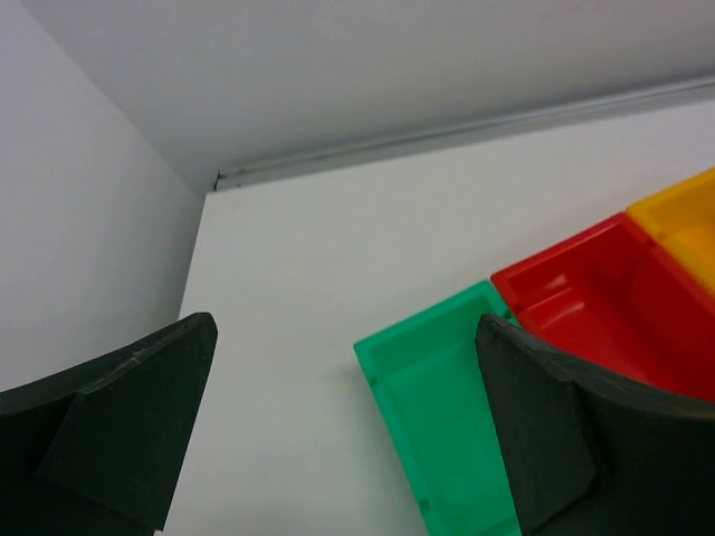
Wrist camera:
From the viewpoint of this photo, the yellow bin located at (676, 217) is 36.4 centimeters away.
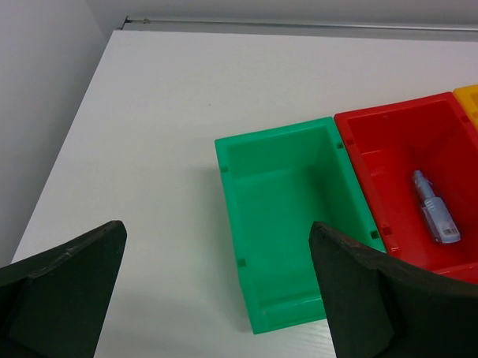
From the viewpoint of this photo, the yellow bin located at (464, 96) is 29.2 centimeters away.
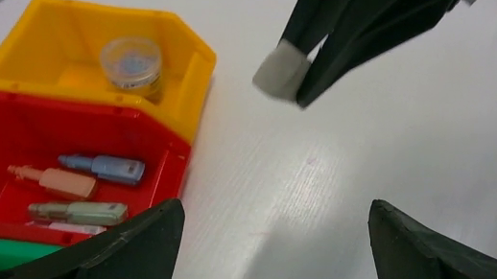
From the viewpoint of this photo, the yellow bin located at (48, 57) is 38.0 centimeters away.
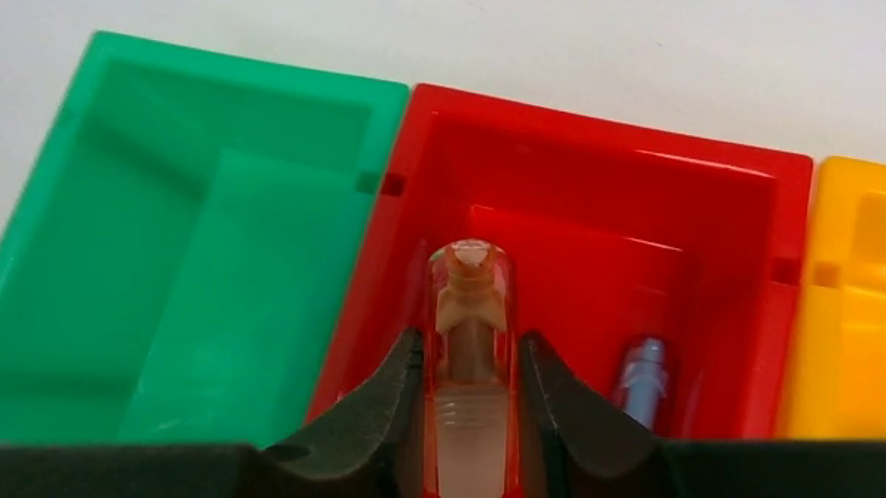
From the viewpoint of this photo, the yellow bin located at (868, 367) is 21.1 centimeters away.
